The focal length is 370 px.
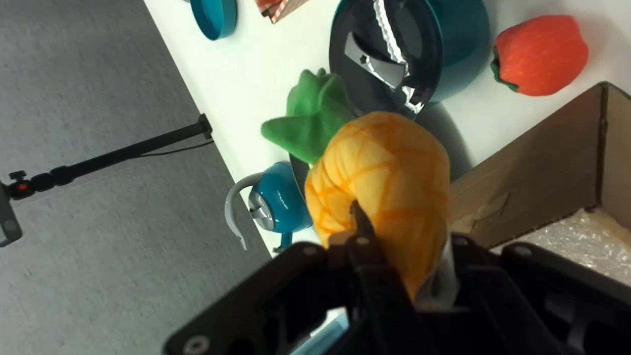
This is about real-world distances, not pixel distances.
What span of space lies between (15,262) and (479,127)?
1.193 meters

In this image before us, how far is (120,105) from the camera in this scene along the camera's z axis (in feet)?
3.994

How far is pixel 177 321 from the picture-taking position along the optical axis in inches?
43.35

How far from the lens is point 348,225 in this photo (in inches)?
6.57

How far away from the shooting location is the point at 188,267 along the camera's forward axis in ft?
3.830

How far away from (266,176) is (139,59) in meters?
0.959

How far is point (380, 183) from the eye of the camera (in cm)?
14.2

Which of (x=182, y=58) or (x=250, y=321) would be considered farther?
(x=182, y=58)

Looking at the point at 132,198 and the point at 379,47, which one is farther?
the point at 132,198

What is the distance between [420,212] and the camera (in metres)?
0.134

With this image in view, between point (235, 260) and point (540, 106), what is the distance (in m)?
1.093

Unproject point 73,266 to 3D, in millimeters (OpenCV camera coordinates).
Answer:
(-682, 251, 1052)

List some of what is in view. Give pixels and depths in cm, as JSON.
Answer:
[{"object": "strawberry toy", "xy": [543, 56], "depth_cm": 24.0}, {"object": "plushie", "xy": [383, 171], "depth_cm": 14.3}]

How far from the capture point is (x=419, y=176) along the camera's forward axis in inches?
5.55

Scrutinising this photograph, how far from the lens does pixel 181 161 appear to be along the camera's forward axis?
1.287 meters

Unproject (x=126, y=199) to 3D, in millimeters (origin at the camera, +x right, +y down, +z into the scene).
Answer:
(-594, 69, 1176)

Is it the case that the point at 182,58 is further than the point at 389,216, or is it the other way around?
the point at 182,58

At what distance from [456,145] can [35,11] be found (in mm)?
1436
